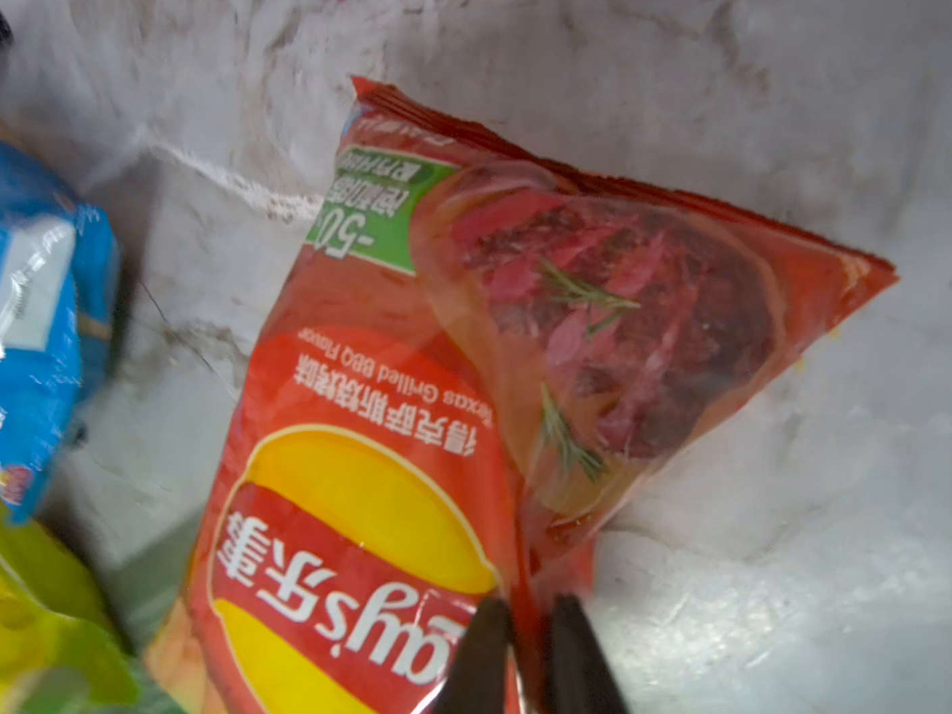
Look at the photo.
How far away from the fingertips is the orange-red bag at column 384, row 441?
About 47 millimetres

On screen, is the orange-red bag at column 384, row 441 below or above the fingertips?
Above

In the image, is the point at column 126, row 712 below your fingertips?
Yes

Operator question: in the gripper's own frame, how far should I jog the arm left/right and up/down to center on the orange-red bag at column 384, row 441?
Left by 31 millimetres / up by 32 millimetres

